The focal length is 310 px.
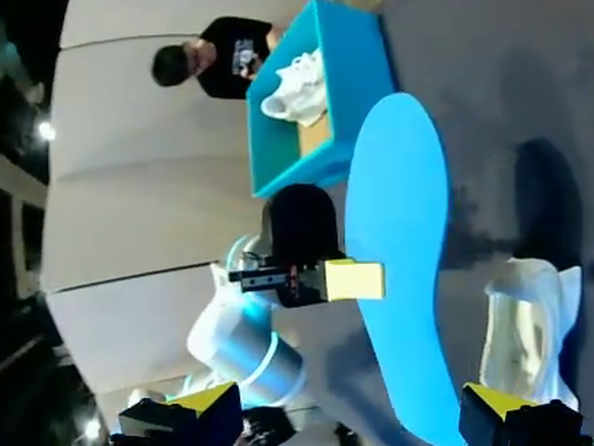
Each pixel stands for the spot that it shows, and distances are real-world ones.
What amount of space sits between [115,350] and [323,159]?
170.6cm

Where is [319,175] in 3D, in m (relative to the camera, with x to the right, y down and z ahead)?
(0.042, -0.093, 0.596)

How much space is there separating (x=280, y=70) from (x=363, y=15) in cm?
21.1

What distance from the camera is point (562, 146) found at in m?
0.239

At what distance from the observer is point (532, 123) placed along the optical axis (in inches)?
10.70

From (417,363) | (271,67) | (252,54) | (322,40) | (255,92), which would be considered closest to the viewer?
(417,363)

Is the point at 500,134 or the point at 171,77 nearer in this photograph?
the point at 500,134

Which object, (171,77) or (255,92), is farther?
(171,77)

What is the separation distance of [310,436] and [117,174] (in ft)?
7.710

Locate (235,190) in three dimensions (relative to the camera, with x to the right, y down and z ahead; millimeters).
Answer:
(-377, -204, 1836)

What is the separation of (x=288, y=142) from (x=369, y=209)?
638 millimetres

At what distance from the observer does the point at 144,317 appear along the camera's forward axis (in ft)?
4.916

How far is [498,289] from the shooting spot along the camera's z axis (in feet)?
0.718

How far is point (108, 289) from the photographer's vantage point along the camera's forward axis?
54.05 inches

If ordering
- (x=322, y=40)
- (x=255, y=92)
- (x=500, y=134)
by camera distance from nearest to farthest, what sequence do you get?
1. (x=500, y=134)
2. (x=322, y=40)
3. (x=255, y=92)

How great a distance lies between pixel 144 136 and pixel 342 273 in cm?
183.9

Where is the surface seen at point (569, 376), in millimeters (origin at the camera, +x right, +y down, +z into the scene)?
(317, 169, 217)

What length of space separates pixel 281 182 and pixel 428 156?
474 mm

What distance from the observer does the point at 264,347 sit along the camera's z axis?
1.289ft

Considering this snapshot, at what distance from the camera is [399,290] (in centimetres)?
16.7

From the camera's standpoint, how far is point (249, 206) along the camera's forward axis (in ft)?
6.010

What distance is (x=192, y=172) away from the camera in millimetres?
1777

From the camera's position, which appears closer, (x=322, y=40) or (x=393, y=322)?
(x=393, y=322)
